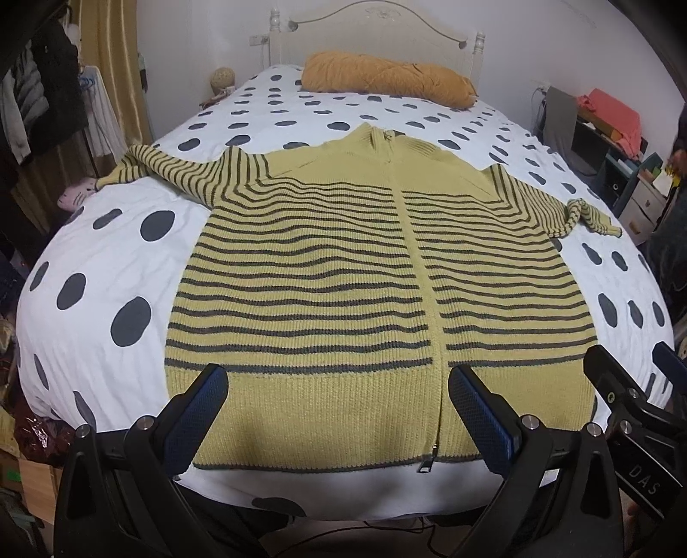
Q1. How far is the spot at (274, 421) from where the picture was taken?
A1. Approximately 181 mm.

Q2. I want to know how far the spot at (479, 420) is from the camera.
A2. Approximately 77 mm.

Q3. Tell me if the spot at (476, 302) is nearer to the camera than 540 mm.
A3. Yes.

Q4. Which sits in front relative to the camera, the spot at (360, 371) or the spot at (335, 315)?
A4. The spot at (360, 371).

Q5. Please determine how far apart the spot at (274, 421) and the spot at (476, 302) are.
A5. Approximately 218 mm.

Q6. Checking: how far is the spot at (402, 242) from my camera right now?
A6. Approximately 299 mm.

